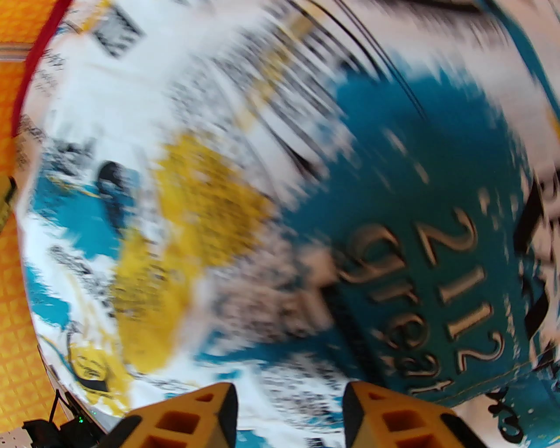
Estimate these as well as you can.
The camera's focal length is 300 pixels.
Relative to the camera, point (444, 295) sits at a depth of 9 cm.
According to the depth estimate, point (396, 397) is 7 cm from the camera.
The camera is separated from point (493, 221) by 7 cm.
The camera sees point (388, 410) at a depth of 7 cm.
